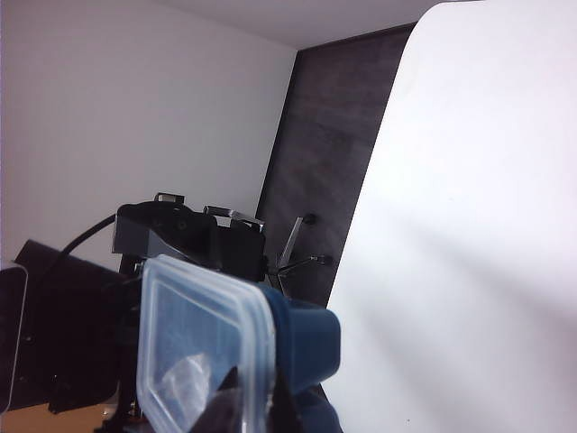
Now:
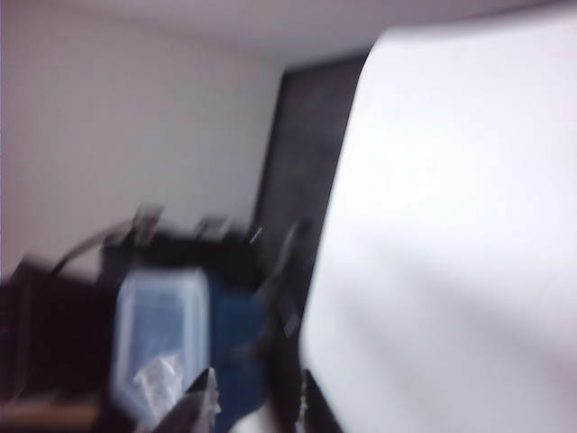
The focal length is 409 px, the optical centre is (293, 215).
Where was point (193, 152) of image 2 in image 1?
[203, 133]
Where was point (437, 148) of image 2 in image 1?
[500, 133]
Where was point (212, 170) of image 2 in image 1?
[221, 152]
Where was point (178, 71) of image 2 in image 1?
[191, 49]
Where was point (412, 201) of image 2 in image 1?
[464, 193]
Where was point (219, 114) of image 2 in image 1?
[231, 95]
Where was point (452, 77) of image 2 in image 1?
[521, 50]
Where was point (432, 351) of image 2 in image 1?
[486, 368]
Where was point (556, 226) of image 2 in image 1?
out of view
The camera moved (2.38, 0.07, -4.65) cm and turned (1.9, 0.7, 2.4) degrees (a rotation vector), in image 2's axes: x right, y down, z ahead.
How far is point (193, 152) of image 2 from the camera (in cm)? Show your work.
Same point in image 1: (203, 133)
Lens distortion: small
Corrected for the turn = (203, 133) rotated by (-1.9, -0.7, -2.4) degrees = (195, 151)
Shift in x = 195 − 193 = 2 px, too small to triangulate
Depth ≈ 253.5 cm
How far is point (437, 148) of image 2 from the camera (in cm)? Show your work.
Same point in image 1: (500, 133)
Lens distortion: small
Corrected for the turn = (500, 133) rotated by (-1.9, -0.7, -2.4) degrees = (489, 139)
Shift in x = 489 − 437 = 52 px
Pixels from centre = 489 − 293 = 196 px
Depth = (focal length × move right − pixels from centre × move ahead) ÷ shift = (409 × 2.38 − 196 × (-4.65)) ÷ 52 = (973.42 − (-911.4)) ÷ 52 = 1884.82 ÷ 52 = 36.2 cm
